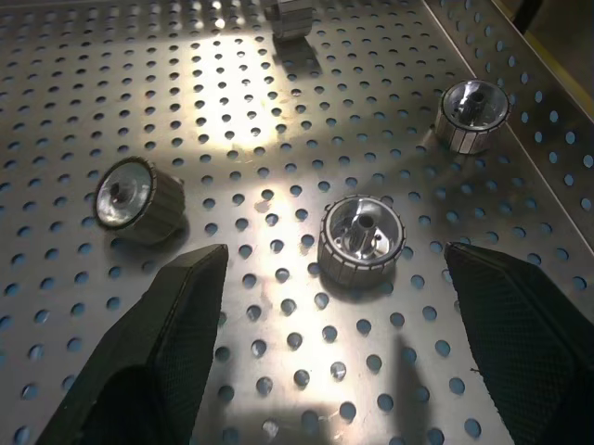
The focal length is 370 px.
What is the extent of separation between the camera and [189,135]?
215 mm

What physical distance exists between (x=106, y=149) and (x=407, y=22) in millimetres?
228

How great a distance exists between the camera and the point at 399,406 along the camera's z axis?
0.469 ft

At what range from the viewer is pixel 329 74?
242mm

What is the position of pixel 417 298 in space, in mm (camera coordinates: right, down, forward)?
(55, 32, 166)

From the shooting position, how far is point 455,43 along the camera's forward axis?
0.26m

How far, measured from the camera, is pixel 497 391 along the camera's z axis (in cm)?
7.9

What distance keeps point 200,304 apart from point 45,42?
0.29 meters

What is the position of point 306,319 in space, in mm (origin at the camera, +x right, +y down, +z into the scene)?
(5, 41, 161)

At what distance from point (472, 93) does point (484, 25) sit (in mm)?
67

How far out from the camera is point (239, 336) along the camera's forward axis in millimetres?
158

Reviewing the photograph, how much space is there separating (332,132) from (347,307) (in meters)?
0.11

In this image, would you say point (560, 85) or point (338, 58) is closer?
point (560, 85)

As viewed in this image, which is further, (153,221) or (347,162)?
(347,162)

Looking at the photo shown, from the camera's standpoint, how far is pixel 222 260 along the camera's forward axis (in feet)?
0.33

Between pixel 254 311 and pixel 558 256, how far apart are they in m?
0.15

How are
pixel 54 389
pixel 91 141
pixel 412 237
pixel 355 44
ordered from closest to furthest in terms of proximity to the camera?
pixel 54 389 → pixel 412 237 → pixel 91 141 → pixel 355 44

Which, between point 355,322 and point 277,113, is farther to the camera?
point 277,113

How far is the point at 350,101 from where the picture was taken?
231 millimetres

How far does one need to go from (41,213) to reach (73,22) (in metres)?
0.18

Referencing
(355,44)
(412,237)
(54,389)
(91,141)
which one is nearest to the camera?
(54,389)

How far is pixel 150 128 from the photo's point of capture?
22.1 cm

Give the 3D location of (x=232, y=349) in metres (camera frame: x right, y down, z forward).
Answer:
(-0.027, 0.052, 0.155)
